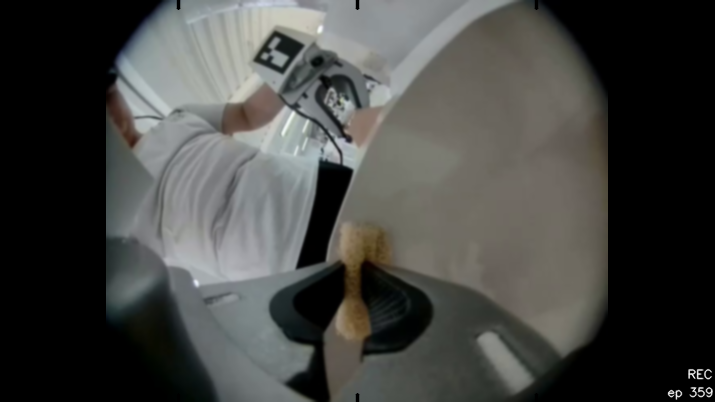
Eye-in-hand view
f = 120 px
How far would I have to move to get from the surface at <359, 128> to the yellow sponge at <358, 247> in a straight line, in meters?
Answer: 0.129 metres
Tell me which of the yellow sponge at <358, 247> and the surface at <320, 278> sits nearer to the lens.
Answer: the surface at <320, 278>
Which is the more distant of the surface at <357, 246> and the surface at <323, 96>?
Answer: the surface at <323, 96>
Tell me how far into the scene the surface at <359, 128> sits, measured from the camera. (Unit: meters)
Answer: 0.129 metres
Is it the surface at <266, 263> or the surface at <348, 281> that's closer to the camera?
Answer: the surface at <348, 281>
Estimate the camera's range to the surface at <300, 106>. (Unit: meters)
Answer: 0.158 metres
